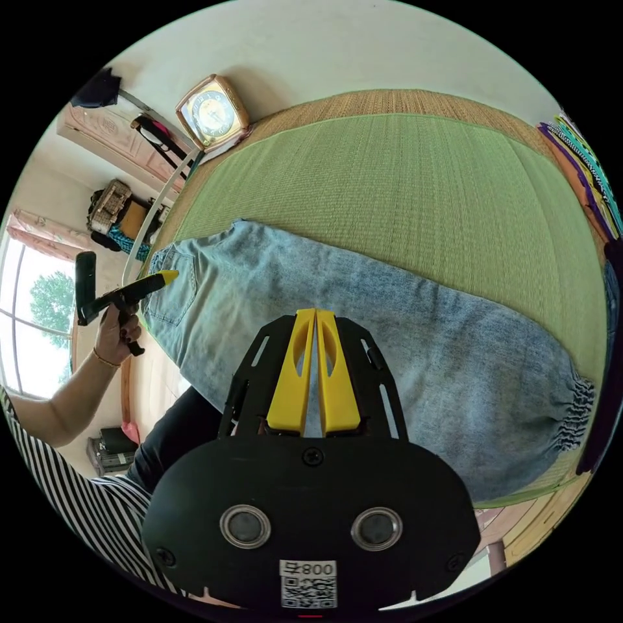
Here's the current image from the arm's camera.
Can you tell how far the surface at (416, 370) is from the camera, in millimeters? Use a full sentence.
The camera is separated from the surface at (416, 370) by 144 millimeters.
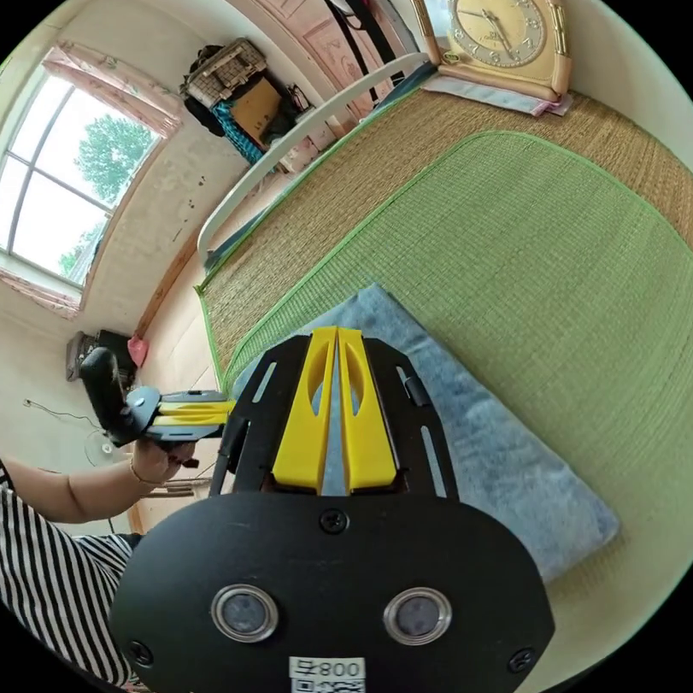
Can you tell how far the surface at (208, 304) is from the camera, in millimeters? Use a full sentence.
The camera is separated from the surface at (208, 304) by 421 millimeters.
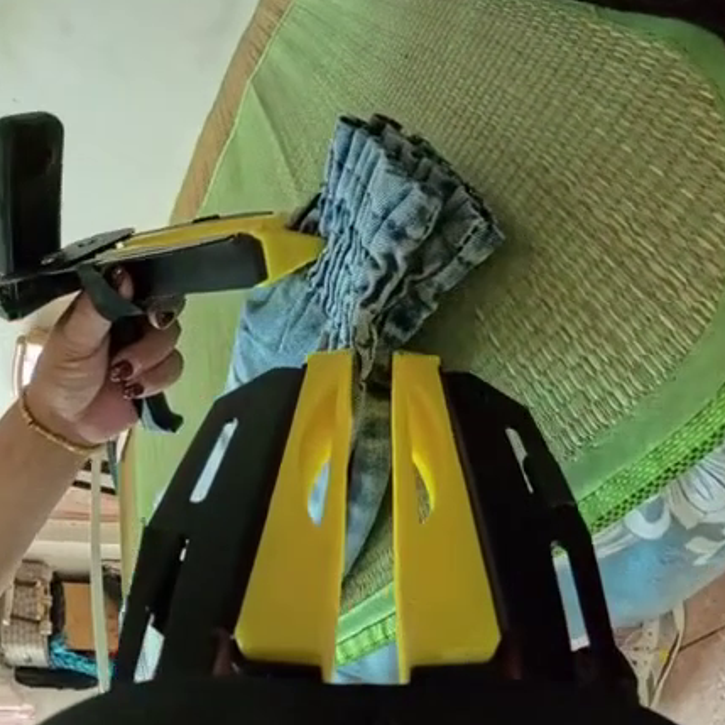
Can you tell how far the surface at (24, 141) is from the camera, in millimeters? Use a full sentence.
The camera is separated from the surface at (24, 141) by 184 millimeters.
